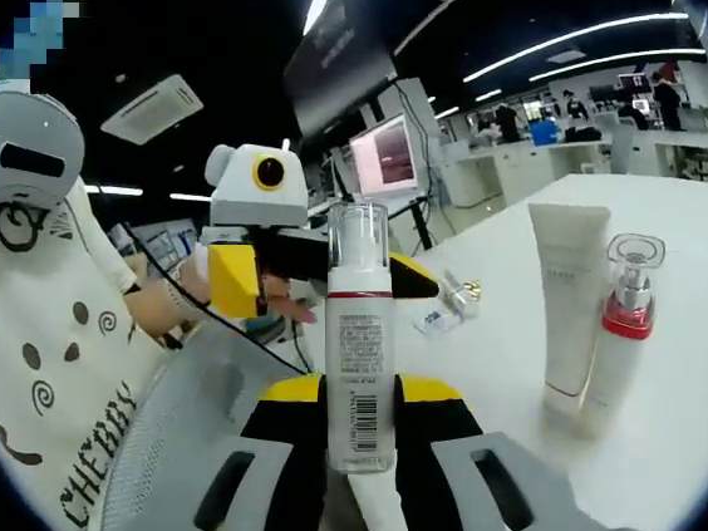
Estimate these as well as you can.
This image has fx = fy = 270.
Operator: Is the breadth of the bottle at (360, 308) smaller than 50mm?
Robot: yes
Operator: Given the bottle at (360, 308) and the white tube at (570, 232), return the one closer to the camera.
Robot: the bottle
